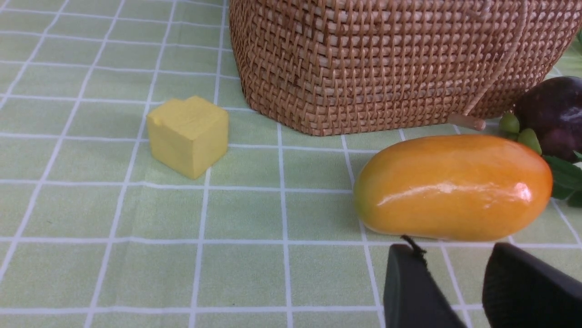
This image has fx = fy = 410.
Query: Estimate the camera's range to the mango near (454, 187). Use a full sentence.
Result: The mango near (454, 187) sits 21.1 centimetres from the camera.
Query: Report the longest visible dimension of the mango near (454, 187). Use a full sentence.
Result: In the real world, the longest dimension of the mango near (454, 187) is about 10.7 centimetres.
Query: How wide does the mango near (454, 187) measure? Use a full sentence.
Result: Measured across, the mango near (454, 187) comes to 6.1 centimetres.
